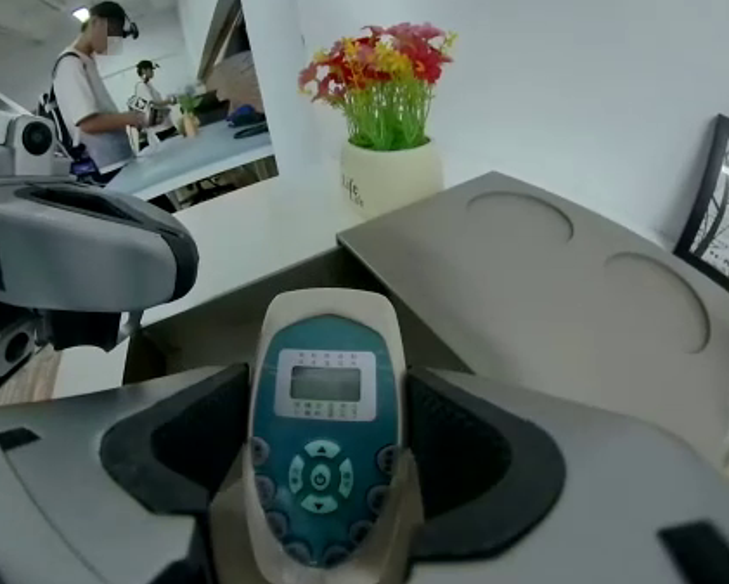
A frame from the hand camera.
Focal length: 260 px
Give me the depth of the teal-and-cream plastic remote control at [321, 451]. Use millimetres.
It's roughly 80mm from the lens.

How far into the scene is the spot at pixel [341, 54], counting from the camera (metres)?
It's about 0.159m away.

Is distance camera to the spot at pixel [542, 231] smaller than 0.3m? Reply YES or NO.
YES.

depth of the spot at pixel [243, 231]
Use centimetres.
Roughly 29.5cm from the viewpoint.

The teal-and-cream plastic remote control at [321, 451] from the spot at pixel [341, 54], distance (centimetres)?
approx 25.6cm

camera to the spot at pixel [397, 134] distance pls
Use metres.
The depth is 0.217m.

